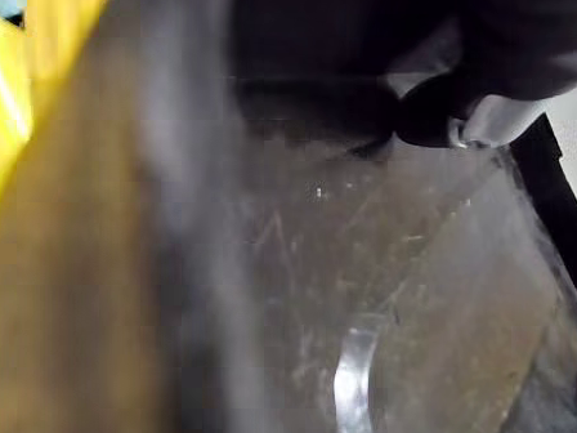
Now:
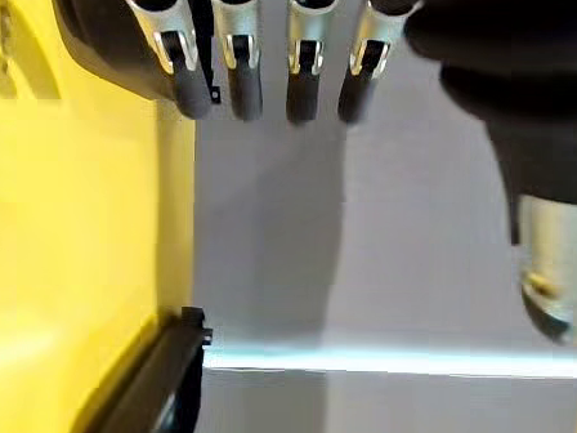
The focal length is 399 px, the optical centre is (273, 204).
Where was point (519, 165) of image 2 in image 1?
on the gripper
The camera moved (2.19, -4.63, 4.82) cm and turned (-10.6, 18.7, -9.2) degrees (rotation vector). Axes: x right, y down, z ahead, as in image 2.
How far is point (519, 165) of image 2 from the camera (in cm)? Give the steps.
Match in image 1: it moves with the camera, so can't triangulate
Depth by eye ≈ 8.3 cm
